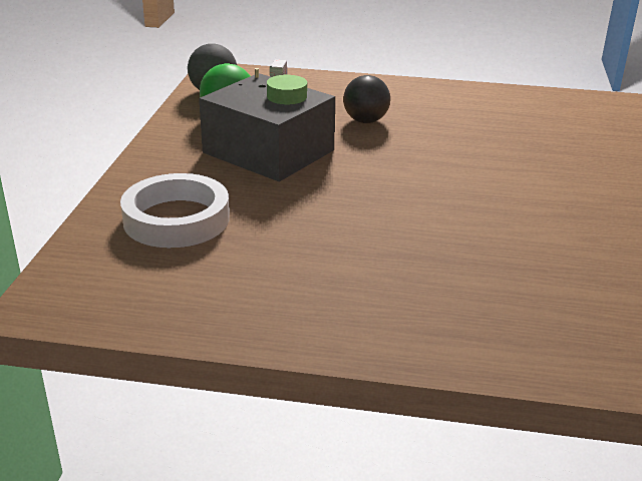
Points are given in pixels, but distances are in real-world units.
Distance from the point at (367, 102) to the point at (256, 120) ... 16.9 centimeters
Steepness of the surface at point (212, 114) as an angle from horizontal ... 90 deg
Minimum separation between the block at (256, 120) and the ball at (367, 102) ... 6.1 centimeters
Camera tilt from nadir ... 58 deg
